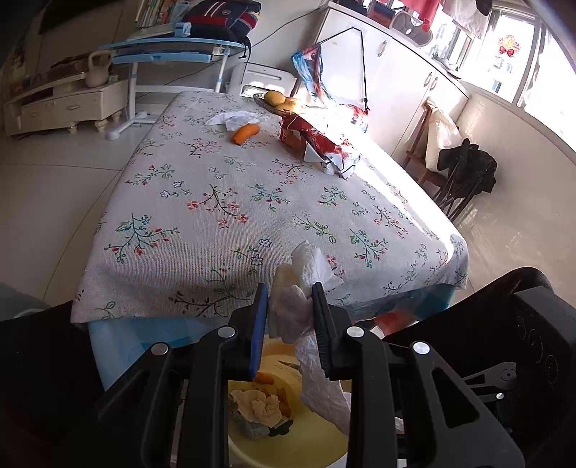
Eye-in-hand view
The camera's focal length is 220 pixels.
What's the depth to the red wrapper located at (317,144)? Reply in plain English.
26.7 cm.

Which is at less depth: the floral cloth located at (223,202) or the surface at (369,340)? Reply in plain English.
The surface at (369,340), it seems.

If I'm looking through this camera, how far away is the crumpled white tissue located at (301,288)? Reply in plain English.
Somewhere near 11.6 cm.

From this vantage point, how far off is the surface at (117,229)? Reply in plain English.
Somewhere near 13.1 cm.

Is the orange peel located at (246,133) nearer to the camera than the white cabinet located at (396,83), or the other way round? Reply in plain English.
It looks like the orange peel is nearer.

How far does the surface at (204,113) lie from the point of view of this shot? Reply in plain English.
Depth: 32.8 cm.

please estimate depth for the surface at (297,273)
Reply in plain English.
Roughly 12.5 cm.

